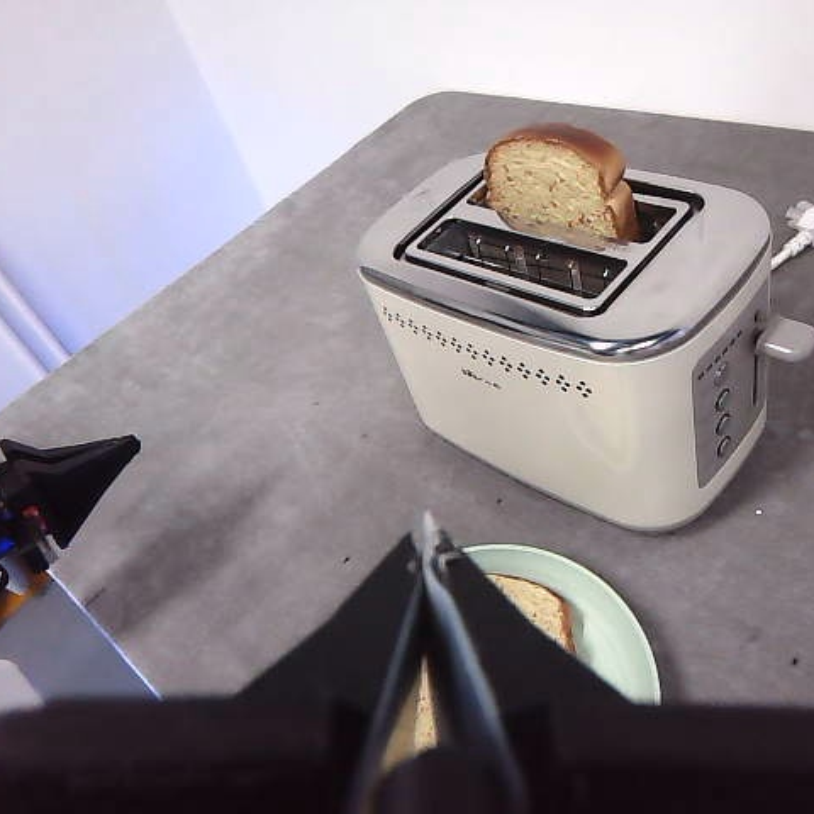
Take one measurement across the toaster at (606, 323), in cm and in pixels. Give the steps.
Actual span ≈ 28.5 cm
Edges: (390, 207), (765, 409)
Apparent span = √((765 - 390)² + (409 - 207)²) = 426 px
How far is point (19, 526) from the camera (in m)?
0.501
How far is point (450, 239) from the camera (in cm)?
50.4
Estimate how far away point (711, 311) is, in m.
0.392
